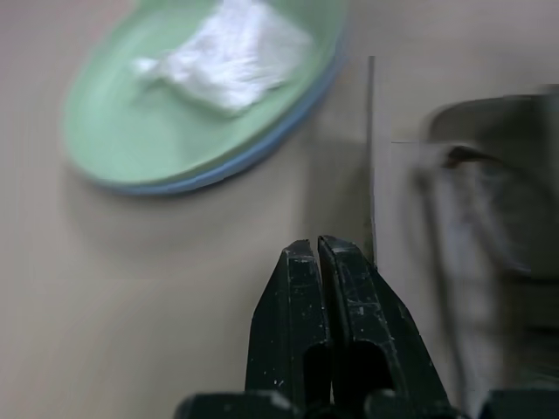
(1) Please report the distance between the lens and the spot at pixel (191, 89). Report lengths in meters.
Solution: Around 0.221 meters.
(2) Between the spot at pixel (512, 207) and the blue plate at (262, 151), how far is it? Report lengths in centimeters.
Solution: Just about 10.9 centimeters.
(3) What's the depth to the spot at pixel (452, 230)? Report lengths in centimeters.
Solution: Roughly 12.5 centimeters.
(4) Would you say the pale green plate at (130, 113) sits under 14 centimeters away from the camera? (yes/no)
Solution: no
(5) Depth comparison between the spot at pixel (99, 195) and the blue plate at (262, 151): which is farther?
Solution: That's the spot at pixel (99, 195).
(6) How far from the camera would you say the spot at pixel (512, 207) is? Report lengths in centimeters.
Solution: Looks like 12.1 centimeters.
